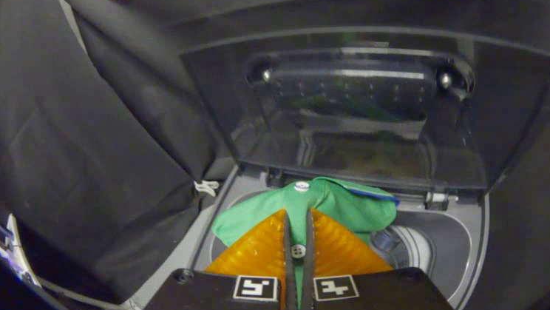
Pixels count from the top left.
The camera sees the spot at (120, 223) at a depth of 78.7 cm.
In camera coordinates, the spot at (213, 149) has a depth of 106.1 cm.
In camera coordinates, the spot at (450, 24) has a depth of 31.5 cm.
Measured from the camera, the spot at (164, 15) is 48.3 cm away.
Comparing how far the spot at (469, 209) and the spot at (436, 15) are from the camera, the nearer is the spot at (469, 209).
From where the picture was taken, the spot at (231, 19) is about 46.6 cm away.
